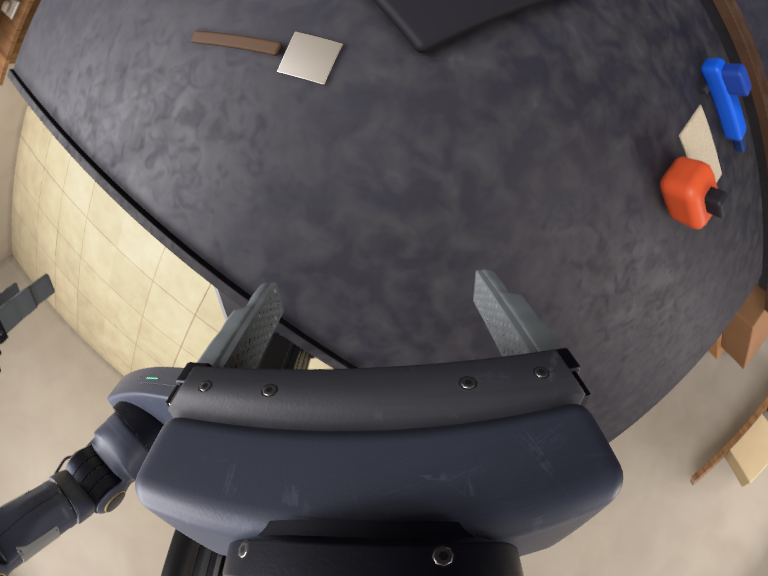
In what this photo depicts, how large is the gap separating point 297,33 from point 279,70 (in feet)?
0.162

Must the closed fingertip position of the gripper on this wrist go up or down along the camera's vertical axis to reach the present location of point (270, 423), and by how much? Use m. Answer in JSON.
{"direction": "down", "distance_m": 0.029}

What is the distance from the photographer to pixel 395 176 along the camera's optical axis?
321mm

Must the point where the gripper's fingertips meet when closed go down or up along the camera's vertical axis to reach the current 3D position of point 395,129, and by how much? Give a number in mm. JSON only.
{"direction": "up", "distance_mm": 177}

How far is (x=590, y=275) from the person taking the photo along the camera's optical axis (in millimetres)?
382

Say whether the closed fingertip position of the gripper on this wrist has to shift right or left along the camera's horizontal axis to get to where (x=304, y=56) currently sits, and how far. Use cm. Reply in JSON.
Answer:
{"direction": "left", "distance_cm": 8.3}

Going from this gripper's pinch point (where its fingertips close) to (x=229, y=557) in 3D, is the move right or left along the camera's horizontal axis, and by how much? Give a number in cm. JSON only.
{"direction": "left", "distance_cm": 2.4}

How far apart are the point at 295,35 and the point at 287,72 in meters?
0.047

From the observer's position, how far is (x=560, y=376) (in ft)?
0.217

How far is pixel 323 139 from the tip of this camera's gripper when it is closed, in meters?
0.225

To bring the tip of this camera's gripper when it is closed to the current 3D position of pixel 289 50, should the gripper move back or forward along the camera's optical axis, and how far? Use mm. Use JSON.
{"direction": "forward", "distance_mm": 80}

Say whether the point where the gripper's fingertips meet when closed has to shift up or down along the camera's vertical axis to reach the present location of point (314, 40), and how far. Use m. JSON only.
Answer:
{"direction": "up", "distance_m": 0.273}

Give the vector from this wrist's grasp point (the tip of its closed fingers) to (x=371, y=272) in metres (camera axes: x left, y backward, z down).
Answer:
(0.012, -0.214, -0.022)

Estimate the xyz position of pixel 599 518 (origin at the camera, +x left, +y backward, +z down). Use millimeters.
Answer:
(-1458, -1187, 1559)

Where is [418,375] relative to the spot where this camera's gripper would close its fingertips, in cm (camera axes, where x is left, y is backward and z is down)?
(-1.3, 9.1, 2.0)

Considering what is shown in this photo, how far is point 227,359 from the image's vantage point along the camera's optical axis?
10.1 cm

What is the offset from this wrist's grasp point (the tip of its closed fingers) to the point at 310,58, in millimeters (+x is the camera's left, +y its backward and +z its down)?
(76, -86, -253)

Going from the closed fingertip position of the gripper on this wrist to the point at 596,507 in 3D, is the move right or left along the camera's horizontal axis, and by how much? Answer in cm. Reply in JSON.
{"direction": "right", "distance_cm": 4.7}

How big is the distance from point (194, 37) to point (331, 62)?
0.616ft

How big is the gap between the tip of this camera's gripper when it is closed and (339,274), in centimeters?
22.2
